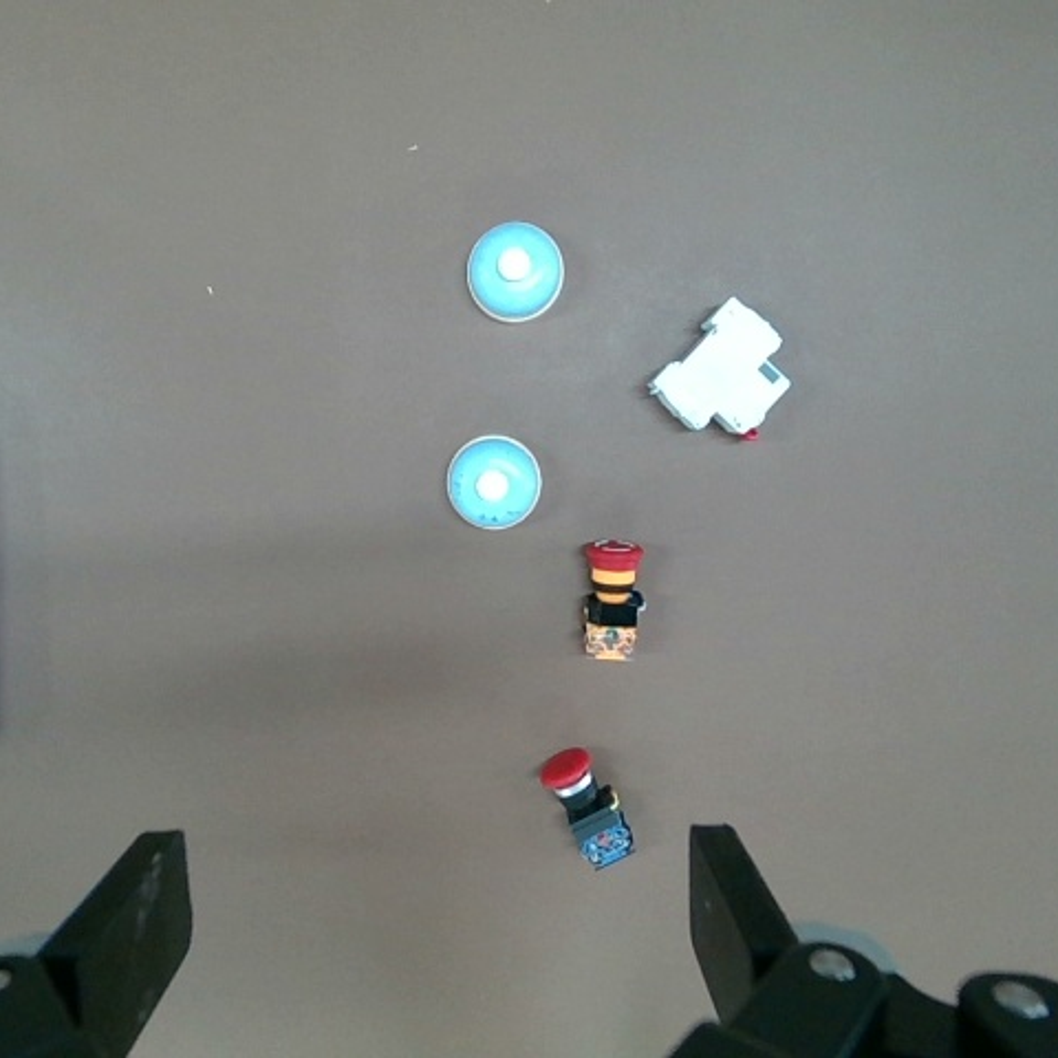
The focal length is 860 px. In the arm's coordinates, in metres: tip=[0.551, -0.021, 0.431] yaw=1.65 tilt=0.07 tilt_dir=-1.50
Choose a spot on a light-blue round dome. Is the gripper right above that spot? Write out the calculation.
Light-blue round dome: pixel (516, 258)
Going straight down, the gripper lands at: (516, 546)
Gap right in the image ≈ 0.004 m
Gap up in the image ≈ 0.187 m
Image right, in the arm's axes = (cos(yaw), sin(yaw)) = (cos(1.65), sin(1.65)) = (-0.079, 0.997)
Image up, in the arm's axes = (-sin(yaw), cos(yaw)) = (-0.997, -0.079)
Move = gap right × image right + gap up × image up = 0.004 × (-0.079, 0.997) + 0.187 × (-0.997, -0.079) = (-0.187, -0.011) m
Target = tip + move = (0.551, -0.021) + (-0.187, -0.011) = (0.364, -0.032) m
Distance to move = √((-0.187)² + (-0.011)²) = 0.187 m
Lined up (within 0.02 m)? 0.187 ≥ 0.02, so no
